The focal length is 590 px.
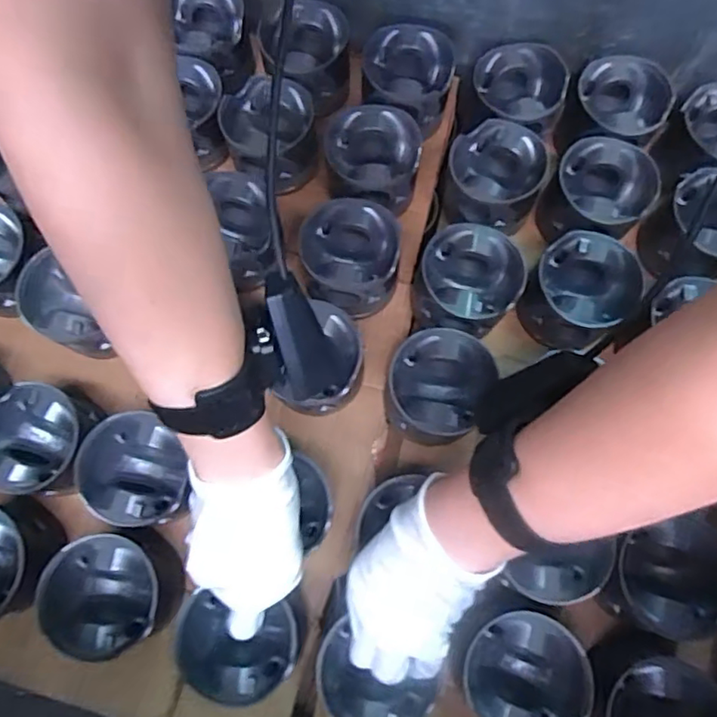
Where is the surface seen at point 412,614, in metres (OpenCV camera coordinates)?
(0.035, 0.162, 0.382)

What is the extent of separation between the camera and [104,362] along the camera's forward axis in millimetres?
554

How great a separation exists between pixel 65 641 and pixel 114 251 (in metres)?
0.33

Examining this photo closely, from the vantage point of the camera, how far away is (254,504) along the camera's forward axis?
14.76 inches

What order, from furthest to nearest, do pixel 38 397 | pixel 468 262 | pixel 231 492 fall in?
pixel 468 262 > pixel 38 397 > pixel 231 492

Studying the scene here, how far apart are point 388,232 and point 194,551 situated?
311 millimetres

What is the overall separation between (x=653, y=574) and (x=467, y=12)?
53.0 cm

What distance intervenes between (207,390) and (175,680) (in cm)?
31.8

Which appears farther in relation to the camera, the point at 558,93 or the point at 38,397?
the point at 558,93

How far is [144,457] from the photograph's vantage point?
0.50 metres

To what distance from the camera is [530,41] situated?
0.58 meters

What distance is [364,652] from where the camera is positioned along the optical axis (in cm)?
40.0

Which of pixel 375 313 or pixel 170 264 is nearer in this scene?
pixel 170 264

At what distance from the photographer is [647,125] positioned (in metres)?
0.55

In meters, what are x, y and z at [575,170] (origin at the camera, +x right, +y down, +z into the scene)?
(0.206, -0.179, 0.563)

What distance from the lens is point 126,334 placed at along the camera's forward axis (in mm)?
267

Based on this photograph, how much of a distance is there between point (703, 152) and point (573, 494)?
44.8 cm

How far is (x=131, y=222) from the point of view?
22.6cm

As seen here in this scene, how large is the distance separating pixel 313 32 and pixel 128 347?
46.3 cm

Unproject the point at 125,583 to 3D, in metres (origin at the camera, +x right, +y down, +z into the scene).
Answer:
(-0.189, 0.182, 0.483)

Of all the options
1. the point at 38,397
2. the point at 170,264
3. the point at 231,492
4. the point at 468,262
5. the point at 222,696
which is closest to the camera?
the point at 170,264

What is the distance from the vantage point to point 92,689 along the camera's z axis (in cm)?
49.0

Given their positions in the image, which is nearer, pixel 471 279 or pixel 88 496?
pixel 88 496
